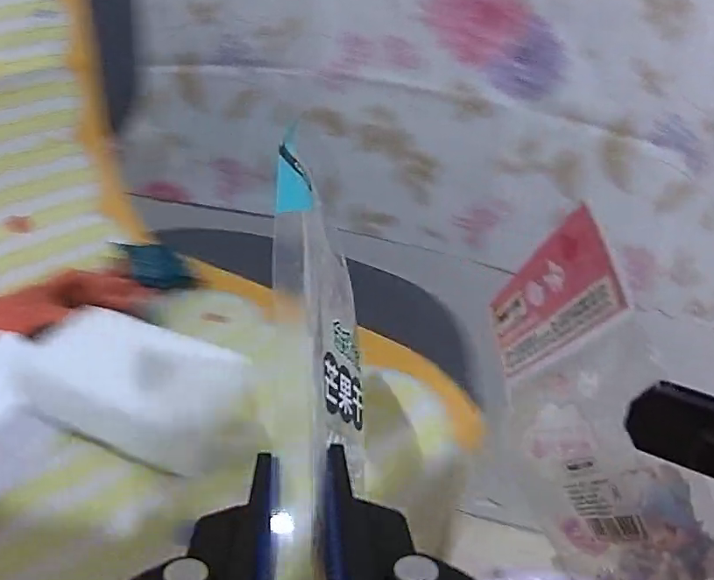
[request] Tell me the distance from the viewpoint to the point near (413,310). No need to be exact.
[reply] 15 inches.
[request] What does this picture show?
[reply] A black gripper is around a clear plastic package with a blue top, with a yellow-striped cushioned item, white material and another clear package with a pink top nearby.
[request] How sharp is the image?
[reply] Somewhat blurry
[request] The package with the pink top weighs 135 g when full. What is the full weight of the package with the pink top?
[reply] The package with the pink top weighs 135 g when full.
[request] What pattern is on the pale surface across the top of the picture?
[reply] It has a floral pattern with pink, purple and tan shapes.
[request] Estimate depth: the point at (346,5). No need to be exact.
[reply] 21 inches.
